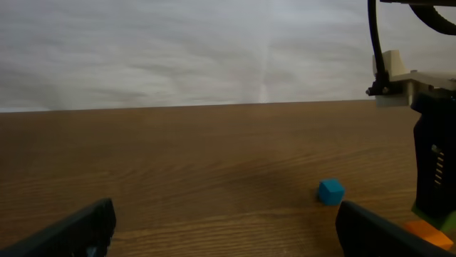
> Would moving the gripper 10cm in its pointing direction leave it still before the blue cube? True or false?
true
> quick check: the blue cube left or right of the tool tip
right
